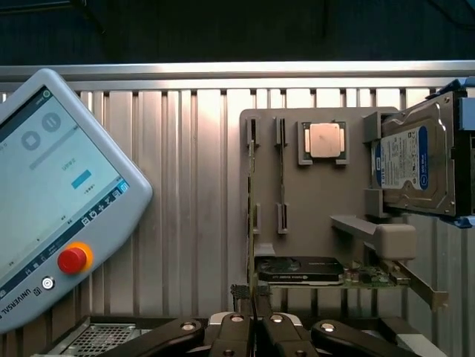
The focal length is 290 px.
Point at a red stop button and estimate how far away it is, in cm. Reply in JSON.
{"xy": [73, 258], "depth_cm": 33.3}
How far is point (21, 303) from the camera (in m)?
0.36
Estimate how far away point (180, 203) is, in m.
0.39
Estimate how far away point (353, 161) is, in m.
0.38
